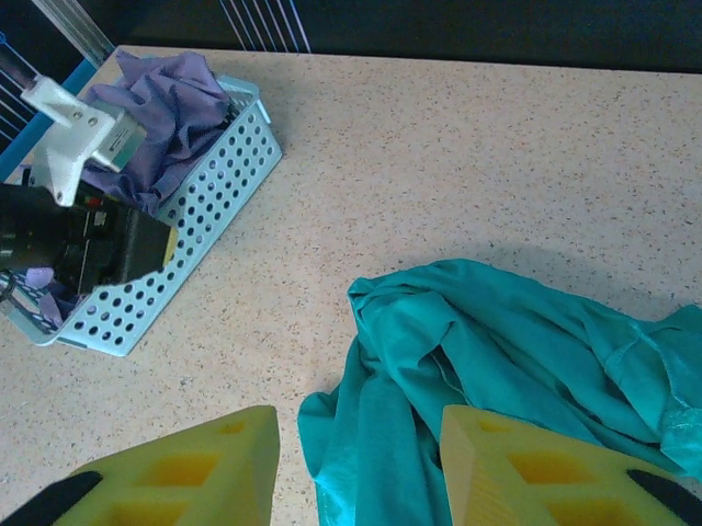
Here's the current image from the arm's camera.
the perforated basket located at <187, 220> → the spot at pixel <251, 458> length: 35.7 centimetres.
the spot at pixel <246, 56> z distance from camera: 58.7 centimetres.
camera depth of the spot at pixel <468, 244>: 36.6 centimetres.
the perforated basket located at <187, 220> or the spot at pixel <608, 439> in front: The spot at pixel <608, 439>.
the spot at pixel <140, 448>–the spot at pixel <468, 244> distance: 32.8 centimetres.
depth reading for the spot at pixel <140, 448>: 7.1 centimetres.
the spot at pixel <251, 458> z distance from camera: 7.4 centimetres.
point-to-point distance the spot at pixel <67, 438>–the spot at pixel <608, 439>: 43.2 centimetres.
